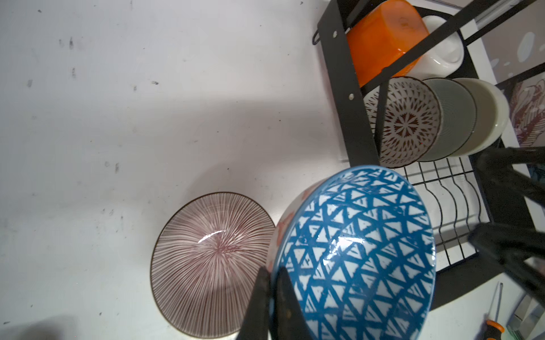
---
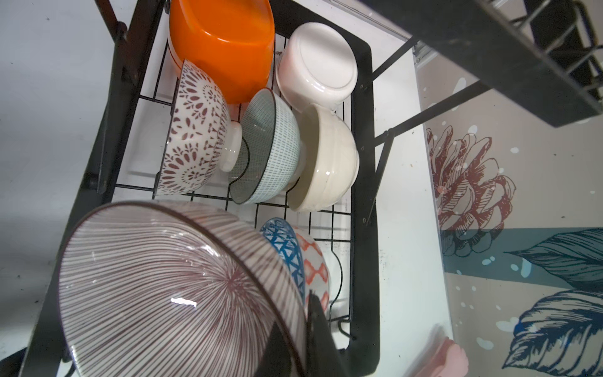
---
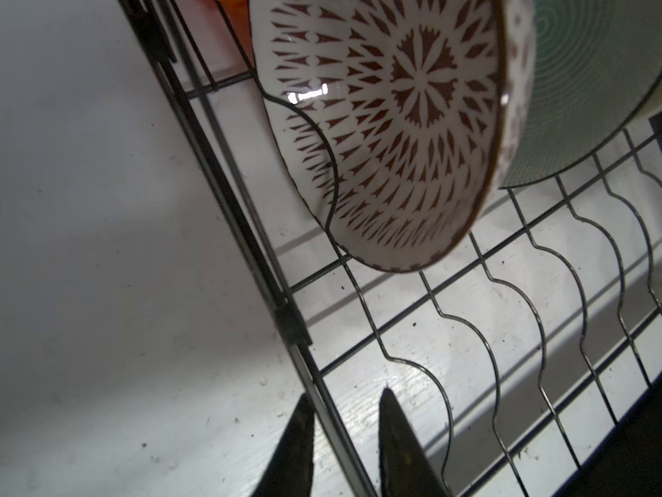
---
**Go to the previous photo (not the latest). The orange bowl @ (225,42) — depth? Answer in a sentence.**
Seen from the camera, the orange bowl @ (225,42) lies at a depth of 19.1 cm.

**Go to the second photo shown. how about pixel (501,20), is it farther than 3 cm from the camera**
yep

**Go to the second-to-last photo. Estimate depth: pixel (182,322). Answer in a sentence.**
Relative to the camera, pixel (182,322) sits at a depth of 12.2 cm.

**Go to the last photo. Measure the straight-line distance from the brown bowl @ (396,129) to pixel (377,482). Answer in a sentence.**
Between the brown bowl @ (396,129) and pixel (377,482), the distance is 17.0 cm.

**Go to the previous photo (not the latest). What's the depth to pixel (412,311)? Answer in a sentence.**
Looking through the camera, pixel (412,311) is about 35.4 cm away.

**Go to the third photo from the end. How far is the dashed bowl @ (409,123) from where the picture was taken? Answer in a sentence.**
The depth of the dashed bowl @ (409,123) is 27.5 cm.

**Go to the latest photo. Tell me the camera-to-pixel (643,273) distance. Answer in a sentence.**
The range from the camera to pixel (643,273) is 18.4 cm.

